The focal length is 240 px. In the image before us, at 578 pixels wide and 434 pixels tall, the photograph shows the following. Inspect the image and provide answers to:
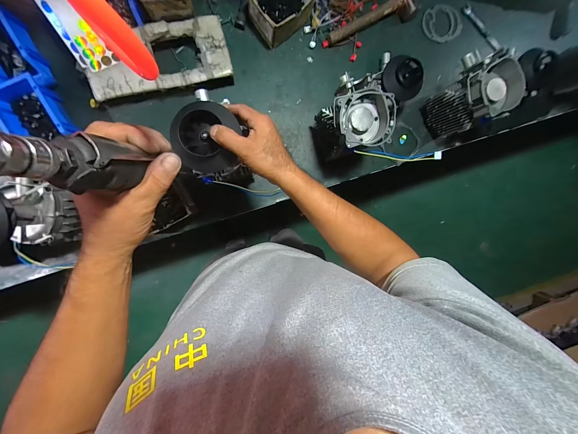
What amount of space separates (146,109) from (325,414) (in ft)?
2.476

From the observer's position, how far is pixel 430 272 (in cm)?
30.1

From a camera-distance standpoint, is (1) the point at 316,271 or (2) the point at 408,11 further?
(2) the point at 408,11

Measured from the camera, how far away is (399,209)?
70.22 inches

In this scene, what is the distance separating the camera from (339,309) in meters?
0.217

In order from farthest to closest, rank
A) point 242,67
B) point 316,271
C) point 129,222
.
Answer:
point 242,67
point 316,271
point 129,222

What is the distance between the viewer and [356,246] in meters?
0.374

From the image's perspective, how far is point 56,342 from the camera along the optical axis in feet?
0.800

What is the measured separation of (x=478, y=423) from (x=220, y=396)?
0.526ft

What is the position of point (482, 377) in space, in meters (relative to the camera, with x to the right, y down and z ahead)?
(0.126, 0.105, 0.159)

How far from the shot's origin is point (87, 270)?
24.1 cm

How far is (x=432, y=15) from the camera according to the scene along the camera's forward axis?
0.736 metres

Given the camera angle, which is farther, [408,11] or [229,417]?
[408,11]

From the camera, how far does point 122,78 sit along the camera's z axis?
1.889ft

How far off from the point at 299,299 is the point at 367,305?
0.213 ft

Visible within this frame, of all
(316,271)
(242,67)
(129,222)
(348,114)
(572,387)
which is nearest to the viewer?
(572,387)

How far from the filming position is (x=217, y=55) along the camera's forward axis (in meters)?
0.607

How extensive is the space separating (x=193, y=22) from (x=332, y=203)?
0.595 meters

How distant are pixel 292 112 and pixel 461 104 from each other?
0.439m

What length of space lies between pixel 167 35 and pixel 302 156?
0.447 m

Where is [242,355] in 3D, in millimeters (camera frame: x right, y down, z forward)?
(-38, 114, 200)

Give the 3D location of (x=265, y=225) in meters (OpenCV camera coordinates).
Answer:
(-0.142, 0.048, 1.447)

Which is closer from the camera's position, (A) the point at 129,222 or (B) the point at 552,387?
(B) the point at 552,387
